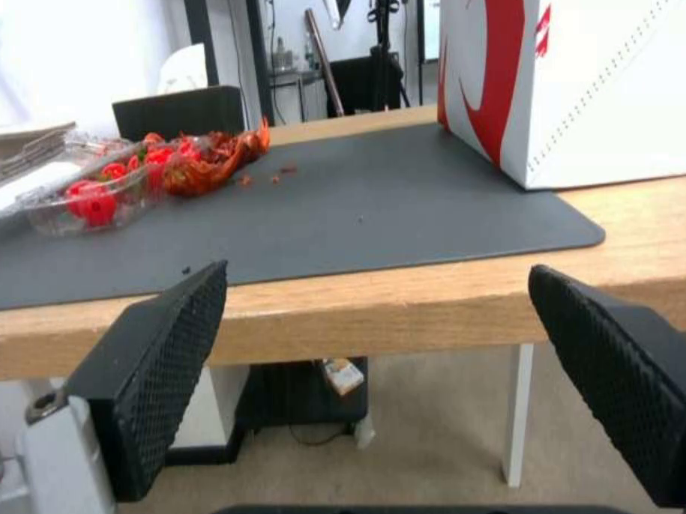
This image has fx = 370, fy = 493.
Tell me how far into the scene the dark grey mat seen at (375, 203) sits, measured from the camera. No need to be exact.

10 inches, roughly.

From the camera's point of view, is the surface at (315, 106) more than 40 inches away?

Yes.

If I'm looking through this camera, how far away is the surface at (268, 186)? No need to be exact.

Maybe 14 inches.

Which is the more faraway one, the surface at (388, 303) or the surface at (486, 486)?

The surface at (486, 486) is deeper.

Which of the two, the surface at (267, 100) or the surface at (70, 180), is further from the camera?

The surface at (267, 100) is further.

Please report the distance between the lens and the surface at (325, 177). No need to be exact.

Roughly 14 inches from the viewpoint.

